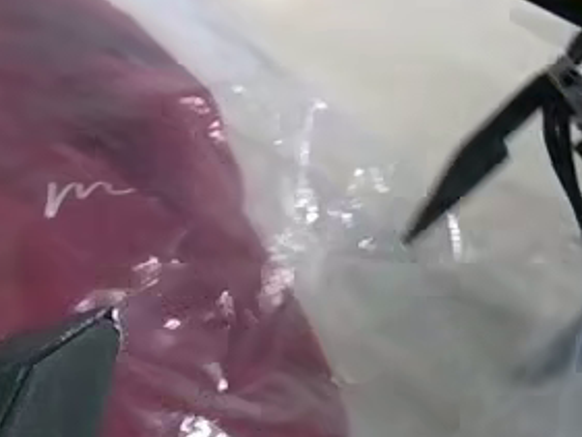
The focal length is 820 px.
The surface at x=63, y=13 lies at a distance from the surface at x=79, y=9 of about 9 millimeters.
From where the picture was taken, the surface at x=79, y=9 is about 318 millimeters away.
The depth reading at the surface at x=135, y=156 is 257 millimeters.
